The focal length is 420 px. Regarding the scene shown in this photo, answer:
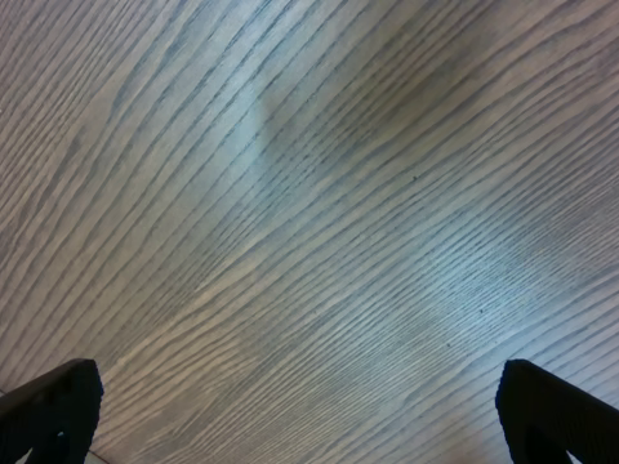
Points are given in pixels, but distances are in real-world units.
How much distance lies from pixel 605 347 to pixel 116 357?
347mm

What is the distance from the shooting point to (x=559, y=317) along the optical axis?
28.0cm

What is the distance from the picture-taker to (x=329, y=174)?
24.8cm

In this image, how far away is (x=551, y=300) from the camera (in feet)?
0.90

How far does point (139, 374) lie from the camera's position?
1.039ft

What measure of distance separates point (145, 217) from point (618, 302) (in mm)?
308

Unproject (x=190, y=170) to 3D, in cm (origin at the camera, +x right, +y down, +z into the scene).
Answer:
(-7.2, -3.7, 25.0)

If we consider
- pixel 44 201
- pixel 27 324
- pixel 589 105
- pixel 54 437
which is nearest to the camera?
pixel 54 437

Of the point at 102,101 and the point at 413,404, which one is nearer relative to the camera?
the point at 102,101

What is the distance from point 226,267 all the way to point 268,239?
0.04 metres

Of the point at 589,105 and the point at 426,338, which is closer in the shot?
the point at 589,105

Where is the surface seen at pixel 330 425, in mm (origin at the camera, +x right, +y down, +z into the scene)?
(16, 152, 328)

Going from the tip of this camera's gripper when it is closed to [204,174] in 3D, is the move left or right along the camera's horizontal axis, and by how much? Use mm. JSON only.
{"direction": "left", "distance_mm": 60}

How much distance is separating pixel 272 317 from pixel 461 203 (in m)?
0.14

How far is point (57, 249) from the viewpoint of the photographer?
276mm

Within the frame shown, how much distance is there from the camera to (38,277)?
11.25 inches

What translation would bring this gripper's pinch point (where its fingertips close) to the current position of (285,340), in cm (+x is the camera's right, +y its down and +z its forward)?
(-1.3, 4.3, 20.2)

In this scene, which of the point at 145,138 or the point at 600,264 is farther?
the point at 600,264

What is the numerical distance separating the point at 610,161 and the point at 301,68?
0.18m

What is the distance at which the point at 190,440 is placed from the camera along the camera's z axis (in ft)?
1.12

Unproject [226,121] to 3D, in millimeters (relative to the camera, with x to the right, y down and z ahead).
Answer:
(-48, -63, 238)

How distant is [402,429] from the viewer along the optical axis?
1.071ft

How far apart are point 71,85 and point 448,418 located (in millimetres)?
341

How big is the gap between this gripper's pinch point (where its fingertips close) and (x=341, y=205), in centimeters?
17.0

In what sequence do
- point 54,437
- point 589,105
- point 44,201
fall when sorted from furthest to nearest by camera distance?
point 44,201, point 589,105, point 54,437

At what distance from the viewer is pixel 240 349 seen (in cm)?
30.2

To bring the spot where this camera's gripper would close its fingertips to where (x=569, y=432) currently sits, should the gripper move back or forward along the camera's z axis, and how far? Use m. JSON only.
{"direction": "back", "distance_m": 0.022}
